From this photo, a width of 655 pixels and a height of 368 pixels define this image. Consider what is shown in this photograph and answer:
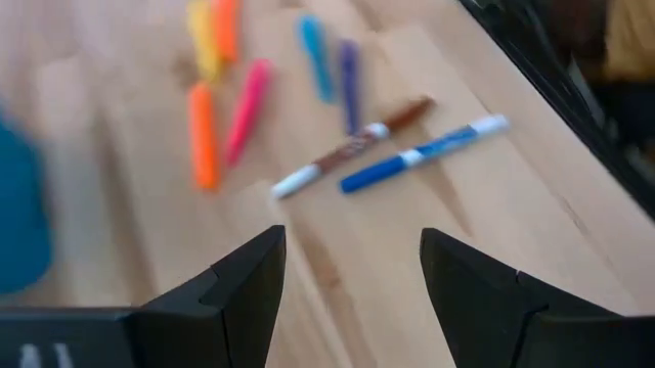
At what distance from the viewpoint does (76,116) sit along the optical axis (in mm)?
250

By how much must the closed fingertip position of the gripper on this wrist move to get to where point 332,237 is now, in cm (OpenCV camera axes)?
(-0.9, 1.5, 11.0)

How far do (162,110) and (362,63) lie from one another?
166mm

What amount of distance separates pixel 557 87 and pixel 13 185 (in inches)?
15.65

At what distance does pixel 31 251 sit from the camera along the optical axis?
0.19m

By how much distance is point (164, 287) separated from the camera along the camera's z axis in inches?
8.00

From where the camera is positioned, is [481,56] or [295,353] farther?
[481,56]

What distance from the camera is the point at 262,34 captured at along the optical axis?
0.949 feet

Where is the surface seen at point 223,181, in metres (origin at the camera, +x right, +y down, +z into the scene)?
(-0.075, -0.004, 0.232)

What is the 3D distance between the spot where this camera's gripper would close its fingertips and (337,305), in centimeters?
10.8

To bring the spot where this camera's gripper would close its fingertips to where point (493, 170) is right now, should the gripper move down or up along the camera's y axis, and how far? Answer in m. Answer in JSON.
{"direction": "up", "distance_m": 0.031}

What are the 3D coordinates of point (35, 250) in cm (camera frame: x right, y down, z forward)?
(-17.4, 3.8, 19.3)

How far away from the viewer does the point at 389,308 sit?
20.3cm

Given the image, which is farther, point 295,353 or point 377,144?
point 377,144

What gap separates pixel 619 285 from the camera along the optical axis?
0.698 ft

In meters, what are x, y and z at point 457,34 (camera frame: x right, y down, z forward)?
(0.116, -0.138, 0.298)

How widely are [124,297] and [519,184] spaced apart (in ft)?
0.90

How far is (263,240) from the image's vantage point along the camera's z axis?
9.1 cm

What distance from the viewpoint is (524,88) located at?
275 mm

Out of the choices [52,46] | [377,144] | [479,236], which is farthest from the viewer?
[52,46]

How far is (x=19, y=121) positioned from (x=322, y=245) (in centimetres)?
24.6

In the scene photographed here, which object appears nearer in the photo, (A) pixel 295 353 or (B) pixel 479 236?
(A) pixel 295 353

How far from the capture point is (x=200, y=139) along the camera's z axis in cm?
23.6

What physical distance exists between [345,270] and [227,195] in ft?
0.31

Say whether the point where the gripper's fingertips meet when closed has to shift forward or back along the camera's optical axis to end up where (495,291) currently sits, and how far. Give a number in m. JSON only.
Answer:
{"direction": "back", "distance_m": 0.041}

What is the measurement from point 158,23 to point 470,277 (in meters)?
0.33

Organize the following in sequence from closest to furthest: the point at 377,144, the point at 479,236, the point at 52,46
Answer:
1. the point at 479,236
2. the point at 377,144
3. the point at 52,46
